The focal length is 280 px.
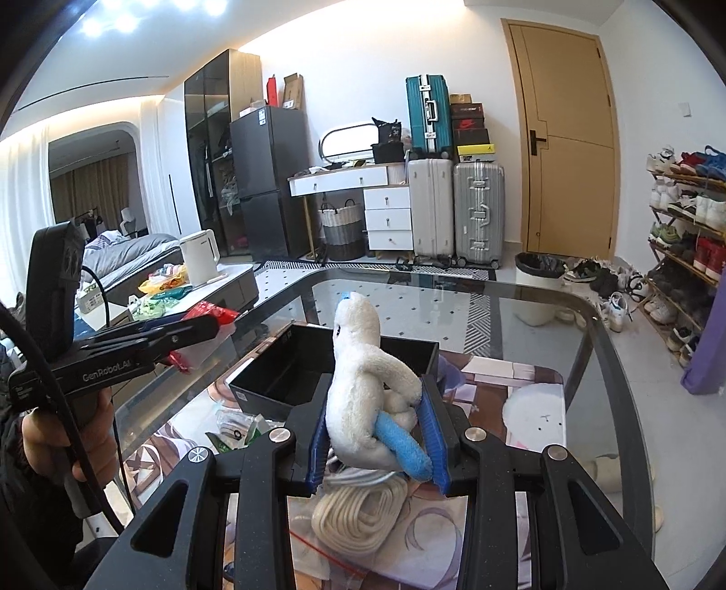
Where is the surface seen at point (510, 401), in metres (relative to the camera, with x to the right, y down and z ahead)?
(0.152, 0.099, 0.282)

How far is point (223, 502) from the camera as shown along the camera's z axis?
0.190ft

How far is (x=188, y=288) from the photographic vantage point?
3.362 feet

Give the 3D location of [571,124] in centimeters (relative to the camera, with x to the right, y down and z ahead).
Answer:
(155.3, -152.1, 141.4)

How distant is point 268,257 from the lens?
2.454 m

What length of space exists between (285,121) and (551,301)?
97.17 inches

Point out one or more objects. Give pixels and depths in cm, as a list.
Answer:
- open black box (282, 390): 30.6 cm

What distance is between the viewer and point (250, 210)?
225.8 cm

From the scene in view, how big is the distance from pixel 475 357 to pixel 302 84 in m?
2.868

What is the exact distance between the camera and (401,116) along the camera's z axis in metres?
1.650

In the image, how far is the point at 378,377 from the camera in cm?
10.1

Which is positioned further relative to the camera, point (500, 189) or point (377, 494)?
point (500, 189)

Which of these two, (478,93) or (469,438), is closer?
(469,438)

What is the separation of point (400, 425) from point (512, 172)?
2.368 meters

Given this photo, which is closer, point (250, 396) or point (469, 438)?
point (469, 438)

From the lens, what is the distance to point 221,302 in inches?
39.76

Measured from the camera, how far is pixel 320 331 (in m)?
0.318

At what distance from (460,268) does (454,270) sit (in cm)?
5.7
